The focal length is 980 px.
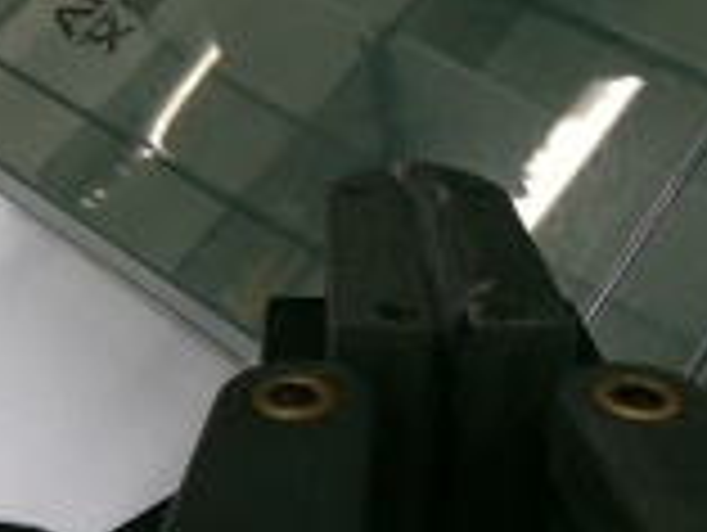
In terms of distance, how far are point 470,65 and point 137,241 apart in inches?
3.24

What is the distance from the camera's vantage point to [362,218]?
10.0cm

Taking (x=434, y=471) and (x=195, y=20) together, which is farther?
(x=195, y=20)

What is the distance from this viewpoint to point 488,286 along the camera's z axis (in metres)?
0.086

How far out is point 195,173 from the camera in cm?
14.0

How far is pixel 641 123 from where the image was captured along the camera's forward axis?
18.3 cm

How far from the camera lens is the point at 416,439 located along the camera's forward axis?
8.4 centimetres

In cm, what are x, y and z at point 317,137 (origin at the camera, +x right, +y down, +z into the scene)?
(-0.5, -1.9, 14.2)

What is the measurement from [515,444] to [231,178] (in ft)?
0.227

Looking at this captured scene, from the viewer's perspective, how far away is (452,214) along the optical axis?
0.324 ft

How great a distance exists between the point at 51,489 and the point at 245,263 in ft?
0.211

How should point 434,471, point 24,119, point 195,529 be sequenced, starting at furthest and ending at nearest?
point 24,119 > point 434,471 > point 195,529

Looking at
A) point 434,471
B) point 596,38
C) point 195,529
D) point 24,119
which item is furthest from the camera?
point 596,38

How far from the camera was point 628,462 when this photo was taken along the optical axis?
6.9 cm

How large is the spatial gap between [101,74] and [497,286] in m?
0.088

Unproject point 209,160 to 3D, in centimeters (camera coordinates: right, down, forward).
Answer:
(-2.1, -1.5, 14.1)

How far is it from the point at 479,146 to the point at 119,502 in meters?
0.084

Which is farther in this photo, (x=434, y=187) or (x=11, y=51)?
(x=11, y=51)

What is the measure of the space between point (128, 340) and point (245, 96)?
5.6cm

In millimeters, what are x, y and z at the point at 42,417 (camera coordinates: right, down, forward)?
(-55, 27, 173)

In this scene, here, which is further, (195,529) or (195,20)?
(195,20)

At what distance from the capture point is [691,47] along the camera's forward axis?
0.593 ft

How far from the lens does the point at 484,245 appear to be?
0.093 m
